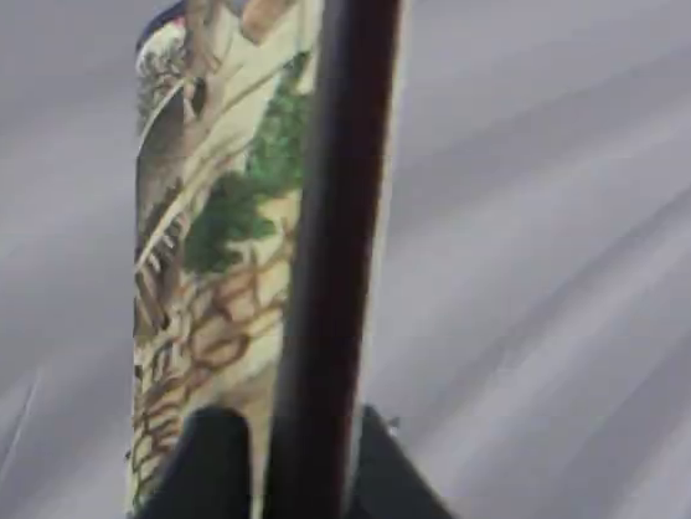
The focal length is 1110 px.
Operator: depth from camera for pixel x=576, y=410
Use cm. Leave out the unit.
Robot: 127
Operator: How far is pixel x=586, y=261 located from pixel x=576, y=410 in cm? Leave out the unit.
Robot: 17
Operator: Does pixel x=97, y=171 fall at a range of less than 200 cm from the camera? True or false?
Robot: true
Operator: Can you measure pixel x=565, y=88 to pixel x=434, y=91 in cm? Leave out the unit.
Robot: 14
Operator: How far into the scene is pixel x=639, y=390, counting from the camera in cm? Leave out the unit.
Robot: 127
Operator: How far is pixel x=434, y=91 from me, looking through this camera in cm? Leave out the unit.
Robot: 113
